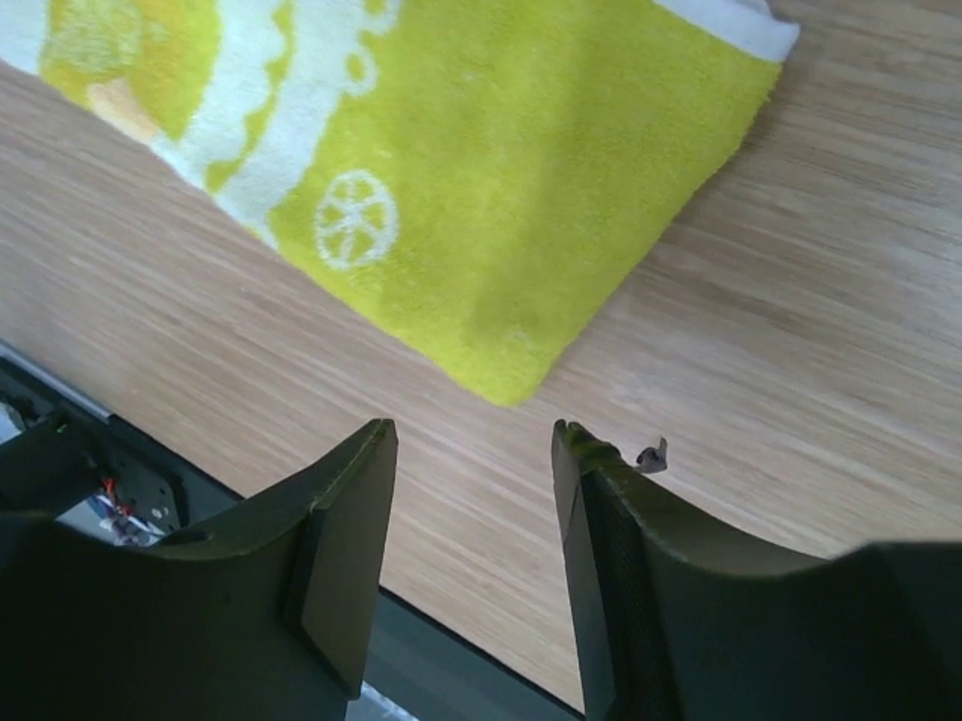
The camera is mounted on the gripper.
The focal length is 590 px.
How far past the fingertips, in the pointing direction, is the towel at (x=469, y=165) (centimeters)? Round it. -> About 6 cm
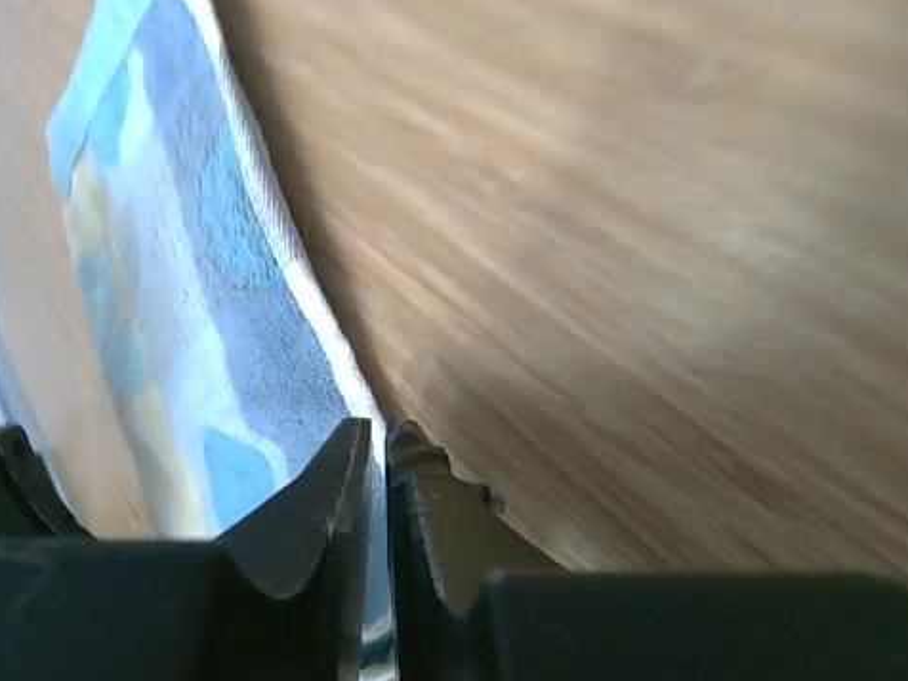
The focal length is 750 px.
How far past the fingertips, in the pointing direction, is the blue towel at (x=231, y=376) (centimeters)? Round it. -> About 4 cm
